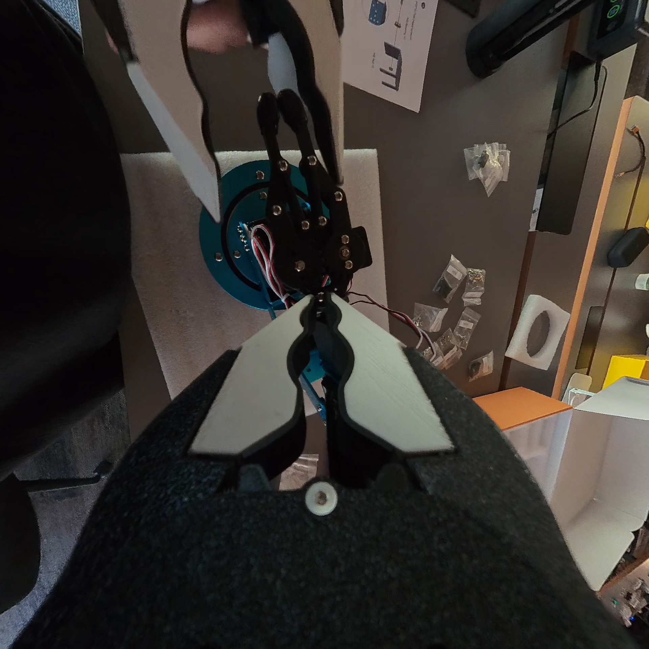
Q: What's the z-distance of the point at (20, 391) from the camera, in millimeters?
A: 182
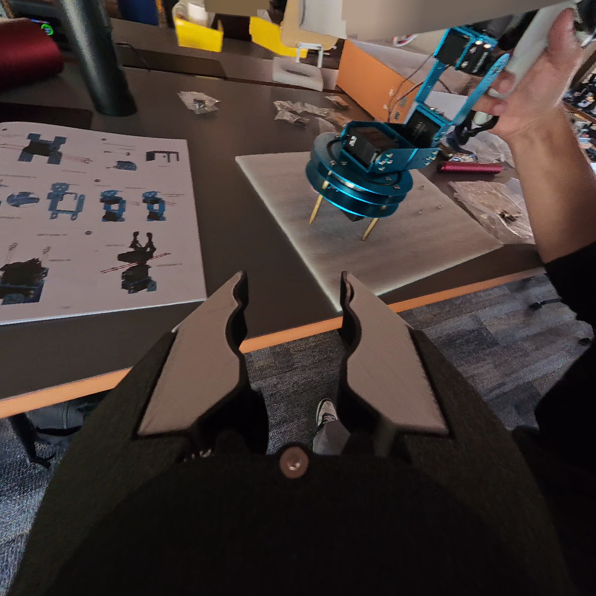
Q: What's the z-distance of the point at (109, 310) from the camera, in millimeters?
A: 209
